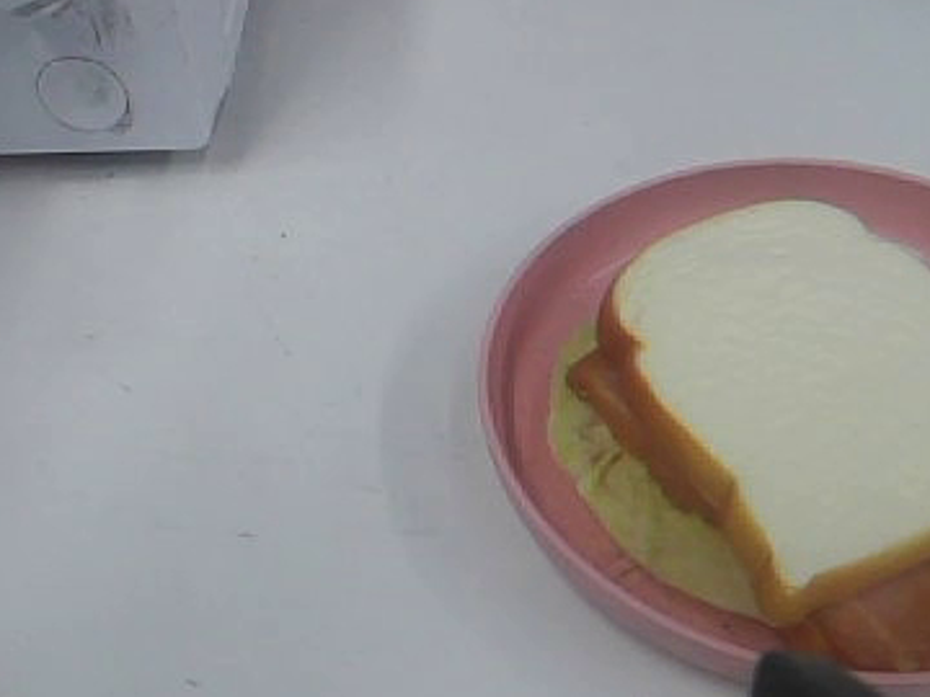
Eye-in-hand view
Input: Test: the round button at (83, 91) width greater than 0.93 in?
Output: Yes.
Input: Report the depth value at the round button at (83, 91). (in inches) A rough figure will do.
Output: 20
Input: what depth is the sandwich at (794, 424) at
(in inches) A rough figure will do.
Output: 15
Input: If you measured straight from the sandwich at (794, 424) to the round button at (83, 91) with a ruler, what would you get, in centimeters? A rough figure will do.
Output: 30
